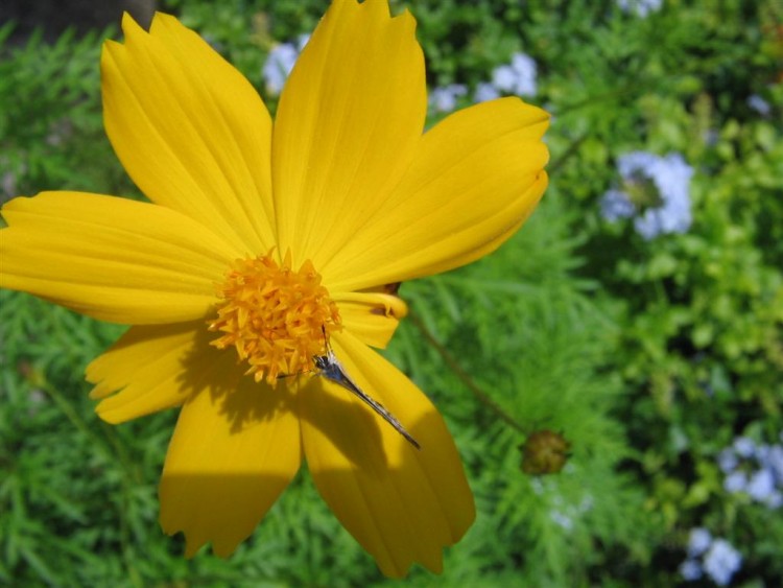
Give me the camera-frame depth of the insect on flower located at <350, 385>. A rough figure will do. 12 centimetres
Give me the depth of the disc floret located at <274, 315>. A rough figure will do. 12 centimetres
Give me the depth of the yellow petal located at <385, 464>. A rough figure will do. 13 centimetres
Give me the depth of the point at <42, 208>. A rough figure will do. 12 centimetres
